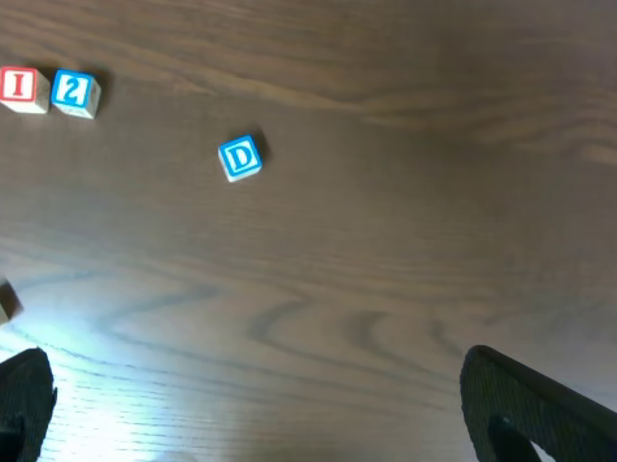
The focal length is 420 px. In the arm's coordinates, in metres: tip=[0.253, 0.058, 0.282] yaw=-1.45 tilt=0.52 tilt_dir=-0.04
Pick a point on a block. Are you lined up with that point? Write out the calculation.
Block: pixel (22, 83)
Spot straight below the gripper: (224, 290)
Offset right in the image ≈ -0.170 m
Offset up in the image ≈ 0.174 m
Image right, in the arm's axes = (cos(yaw), sin(yaw)) = (cos(-1.45), sin(-1.45)) = (0.121, -0.993)
Image up, in the arm's axes = (-sin(yaw), cos(yaw)) = (0.993, 0.121)
Move = offset right × image right + offset up × image up = -0.170 × (0.121, -0.993) + 0.174 × (0.993, 0.121) = (0.152, 0.190) m
New position = tip + move = (0.253, 0.058) + (0.152, 0.190) = (0.405, 0.248) m
Length of the move = √(0.152² + 0.190²) = 0.243 m
Lined up (within 0.02 m)? 0.243 ≥ 0.02, so no
